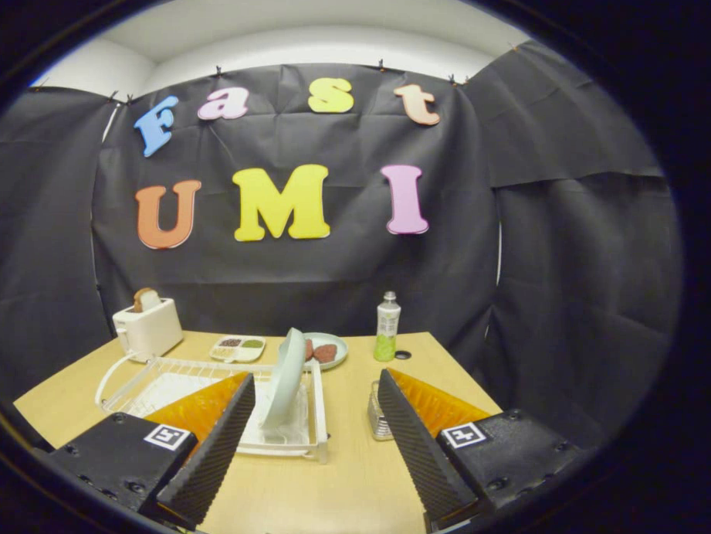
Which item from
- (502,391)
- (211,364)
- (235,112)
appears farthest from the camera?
(502,391)

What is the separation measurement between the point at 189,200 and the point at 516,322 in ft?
4.379

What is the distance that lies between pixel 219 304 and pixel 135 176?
0.734 meters

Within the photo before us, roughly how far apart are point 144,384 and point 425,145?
1.238 meters

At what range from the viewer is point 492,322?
949mm

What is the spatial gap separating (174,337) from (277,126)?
2.981ft

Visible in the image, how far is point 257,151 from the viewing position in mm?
751

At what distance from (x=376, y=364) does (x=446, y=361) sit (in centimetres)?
18.8

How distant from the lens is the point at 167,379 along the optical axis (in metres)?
0.384

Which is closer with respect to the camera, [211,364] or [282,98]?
[211,364]

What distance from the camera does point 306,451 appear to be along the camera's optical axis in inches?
10.46

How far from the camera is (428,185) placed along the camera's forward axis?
0.859 metres

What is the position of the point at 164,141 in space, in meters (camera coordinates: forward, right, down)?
(0.641, -0.731, -0.608)

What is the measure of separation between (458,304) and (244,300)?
2.671 ft

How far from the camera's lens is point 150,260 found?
706 mm

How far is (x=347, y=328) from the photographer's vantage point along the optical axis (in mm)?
879

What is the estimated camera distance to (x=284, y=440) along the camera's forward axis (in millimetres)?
286

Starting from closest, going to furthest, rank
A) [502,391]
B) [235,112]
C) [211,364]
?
[211,364] < [235,112] < [502,391]

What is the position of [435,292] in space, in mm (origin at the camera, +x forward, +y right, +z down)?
(918, 311, 108)

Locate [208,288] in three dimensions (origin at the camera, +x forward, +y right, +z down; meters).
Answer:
(0.772, -0.517, 0.085)

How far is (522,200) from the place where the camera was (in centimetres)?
75.5

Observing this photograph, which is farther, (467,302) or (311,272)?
(467,302)
